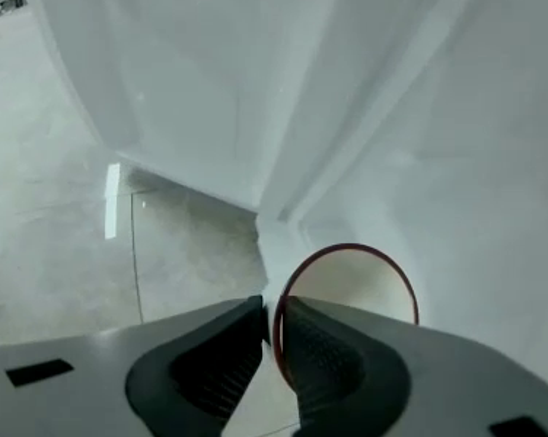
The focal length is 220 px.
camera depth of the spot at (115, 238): 27.9 cm.
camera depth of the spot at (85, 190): 28.9 cm.
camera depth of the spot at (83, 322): 23.2 cm.
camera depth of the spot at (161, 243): 29.2 cm.
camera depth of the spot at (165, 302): 26.6 cm.
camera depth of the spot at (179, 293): 27.4 cm.
